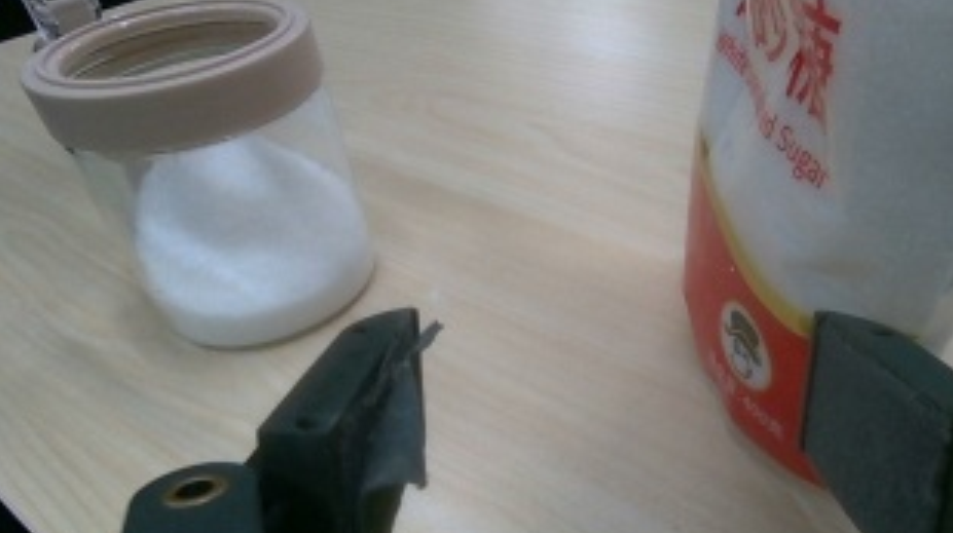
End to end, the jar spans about 10.8 centimetres.
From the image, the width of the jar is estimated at 7.2 centimetres.
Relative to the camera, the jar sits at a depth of 16.7 centimetres.
